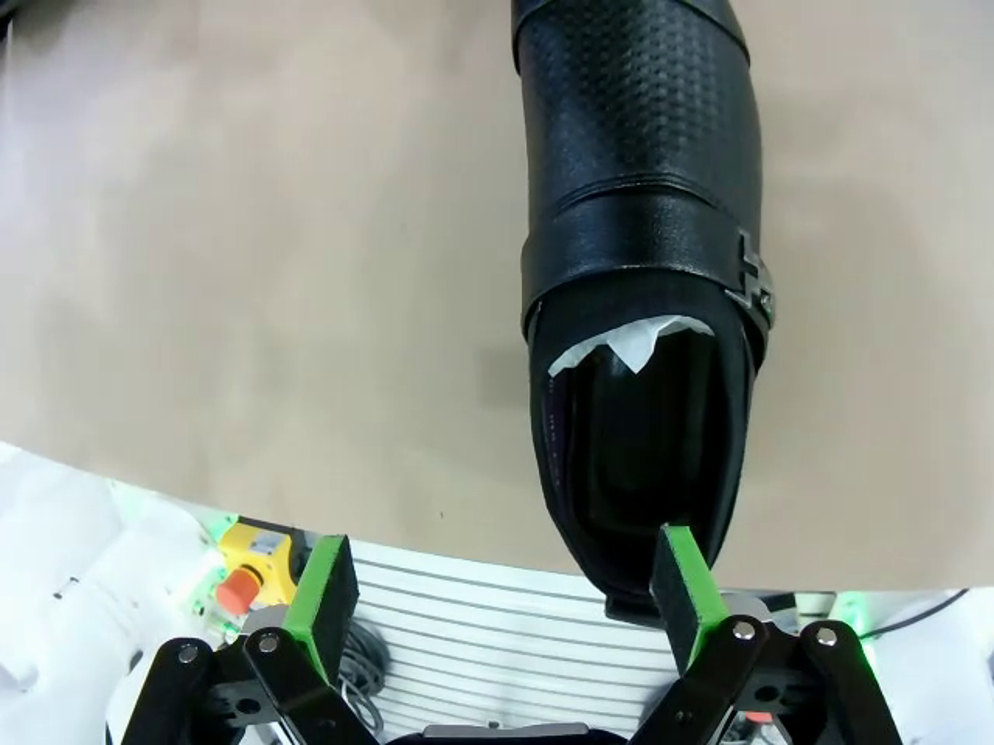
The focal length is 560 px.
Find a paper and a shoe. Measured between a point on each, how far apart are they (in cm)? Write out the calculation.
Paper: pixel (622, 346), depth ≈ 13.5 cm
Shoe: pixel (637, 187), depth ≈ 14.0 cm
Gap in the image plane ≈ 4.4 cm
Depth gap = 14.0 − 13.5 = 0.5 cm
Straight-line distance = √(gap in the image plane² + depth gap²) = √(4.4² + 0.5²) = 4.4 cm
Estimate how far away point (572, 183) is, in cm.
14.9
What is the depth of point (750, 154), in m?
0.157
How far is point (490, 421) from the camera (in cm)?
27.0
